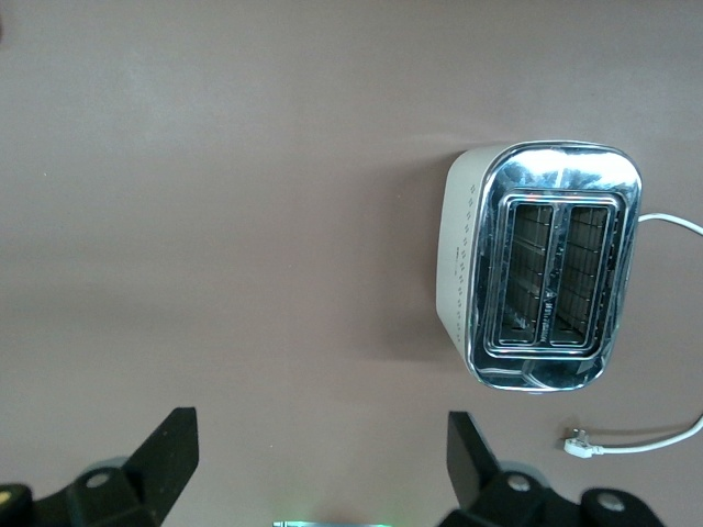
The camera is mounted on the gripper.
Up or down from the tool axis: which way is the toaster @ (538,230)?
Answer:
up
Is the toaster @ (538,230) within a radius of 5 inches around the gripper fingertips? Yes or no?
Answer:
no
